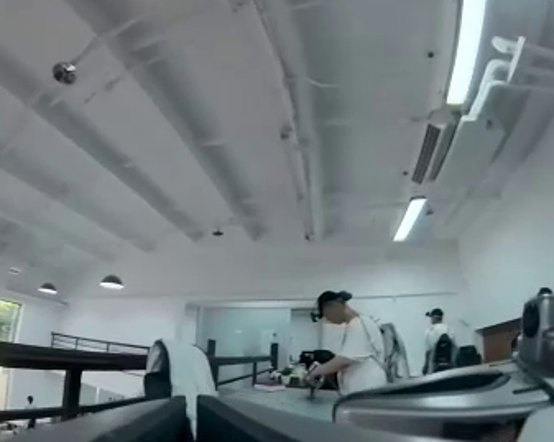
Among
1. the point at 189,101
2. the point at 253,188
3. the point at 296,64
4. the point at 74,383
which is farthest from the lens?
the point at 253,188

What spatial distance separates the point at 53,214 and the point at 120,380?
3.975 m

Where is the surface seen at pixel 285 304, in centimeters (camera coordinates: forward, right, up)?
(478.3, 21.1, -161.5)

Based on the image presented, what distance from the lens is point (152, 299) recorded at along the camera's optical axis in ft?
15.688

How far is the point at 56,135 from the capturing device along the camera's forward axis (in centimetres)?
254.3

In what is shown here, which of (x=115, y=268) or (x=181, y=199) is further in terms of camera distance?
(x=115, y=268)

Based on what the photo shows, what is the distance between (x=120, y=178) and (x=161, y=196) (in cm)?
89.6

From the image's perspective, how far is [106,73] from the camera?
2.136 meters

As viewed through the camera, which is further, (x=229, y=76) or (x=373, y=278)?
(x=373, y=278)

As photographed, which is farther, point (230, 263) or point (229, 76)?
point (230, 263)

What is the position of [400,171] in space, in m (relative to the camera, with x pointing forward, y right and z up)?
(3.564, 1.701, 0.700)

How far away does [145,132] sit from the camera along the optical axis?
293.3 centimetres

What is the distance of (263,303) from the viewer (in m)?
4.841

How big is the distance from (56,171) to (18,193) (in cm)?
105.2

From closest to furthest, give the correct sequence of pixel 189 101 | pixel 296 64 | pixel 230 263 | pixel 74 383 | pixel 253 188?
1. pixel 74 383
2. pixel 296 64
3. pixel 189 101
4. pixel 253 188
5. pixel 230 263

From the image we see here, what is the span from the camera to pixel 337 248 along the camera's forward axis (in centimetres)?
496.1

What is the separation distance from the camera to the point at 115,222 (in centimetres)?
446.2

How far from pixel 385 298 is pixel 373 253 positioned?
846mm

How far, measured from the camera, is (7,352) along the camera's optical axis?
35.7 centimetres

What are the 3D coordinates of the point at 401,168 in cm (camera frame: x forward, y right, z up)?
(350.7, 169.9, 73.4)

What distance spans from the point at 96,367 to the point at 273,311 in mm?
4379

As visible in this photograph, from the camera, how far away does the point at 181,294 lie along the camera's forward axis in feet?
15.701

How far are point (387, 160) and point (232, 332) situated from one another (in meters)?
4.031
